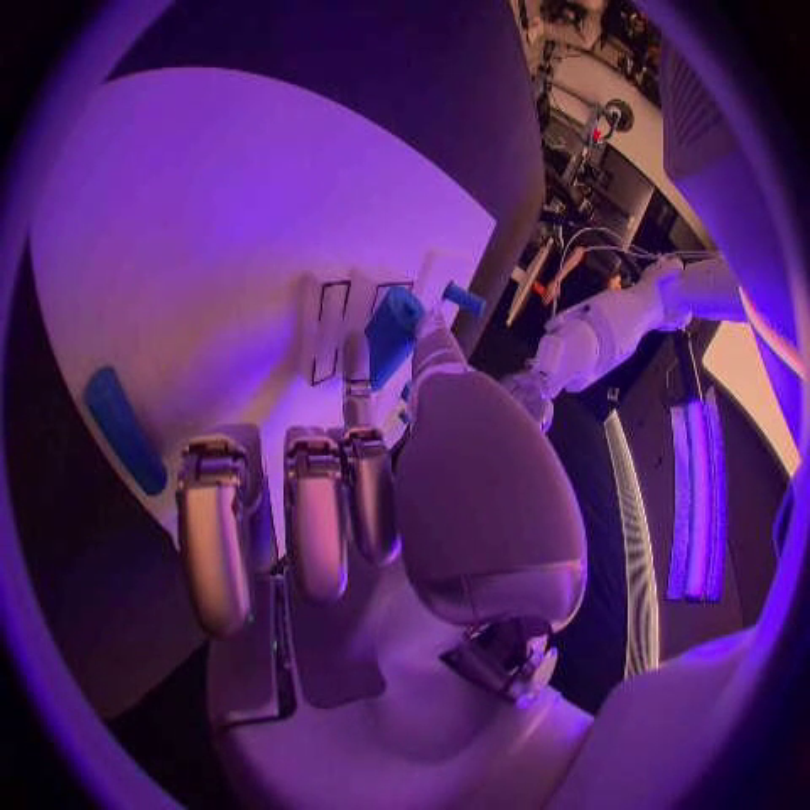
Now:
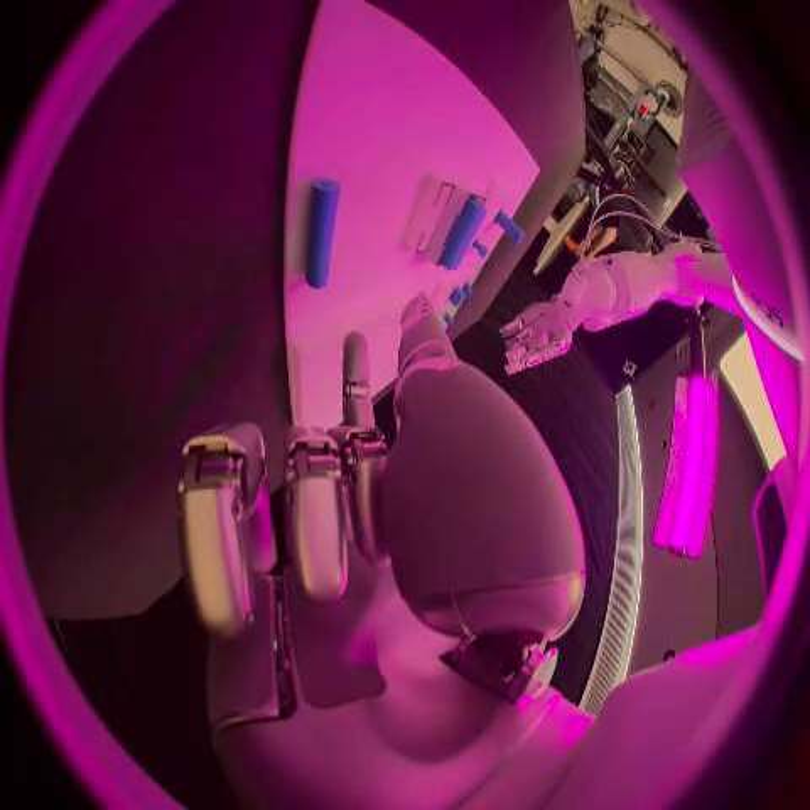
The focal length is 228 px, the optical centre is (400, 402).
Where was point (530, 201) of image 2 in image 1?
[490, 260]
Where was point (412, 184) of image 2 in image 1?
[277, 301]
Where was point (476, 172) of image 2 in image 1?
[398, 247]
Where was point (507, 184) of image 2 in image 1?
[453, 250]
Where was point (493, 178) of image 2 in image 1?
[429, 246]
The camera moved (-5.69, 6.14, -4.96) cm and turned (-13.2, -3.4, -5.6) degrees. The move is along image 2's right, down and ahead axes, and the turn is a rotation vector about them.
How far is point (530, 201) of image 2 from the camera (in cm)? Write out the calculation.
Same point in image 1: (490, 260)
Lens distortion: too large to triangulate
Estimated depth ≈ 32.5 cm
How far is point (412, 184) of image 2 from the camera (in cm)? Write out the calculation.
Same point in image 1: (277, 301)
Lens distortion: too large to triangulate
Estimated depth ≈ 13.6 cm
